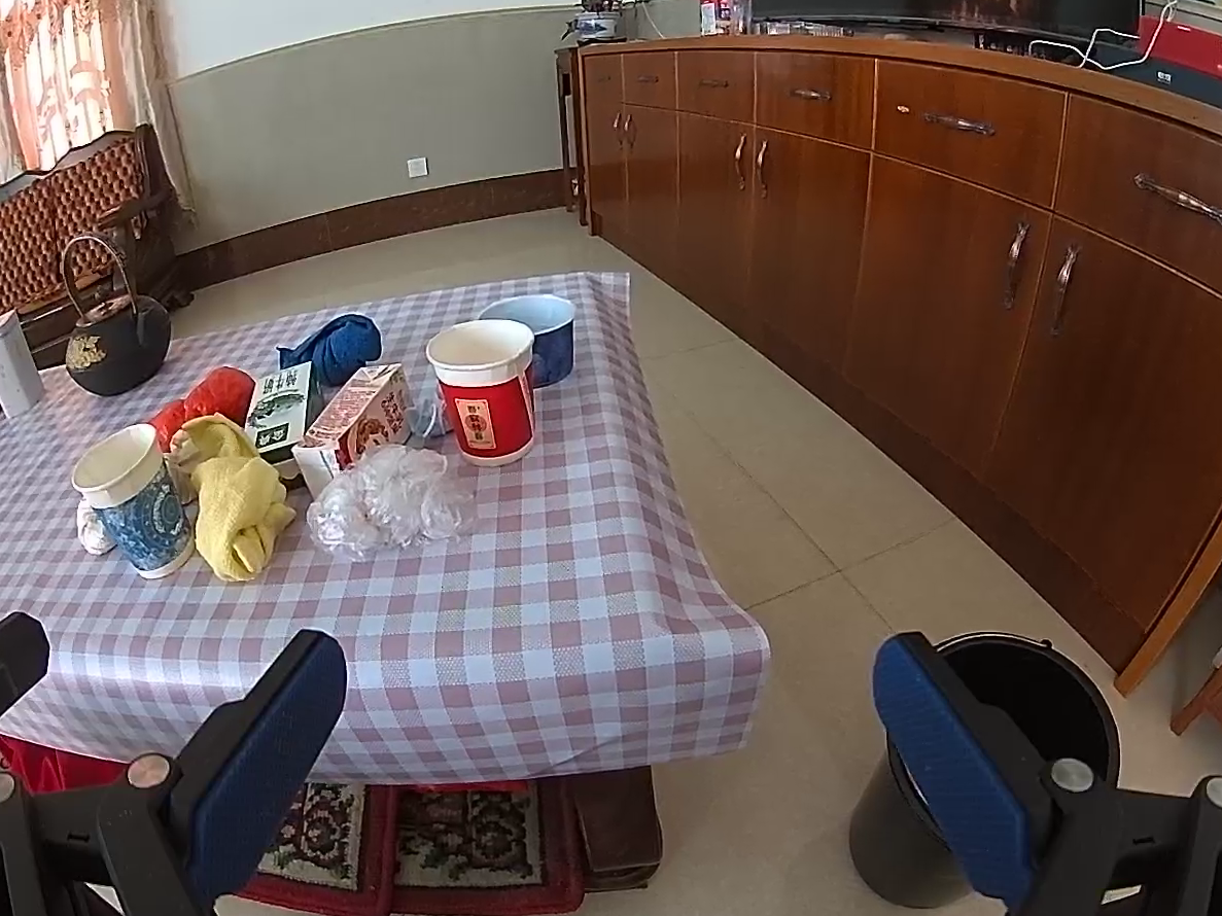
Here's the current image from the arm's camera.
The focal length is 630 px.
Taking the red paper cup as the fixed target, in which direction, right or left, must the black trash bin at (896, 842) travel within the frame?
left
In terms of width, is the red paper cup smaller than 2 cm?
nope
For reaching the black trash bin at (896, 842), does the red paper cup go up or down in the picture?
down
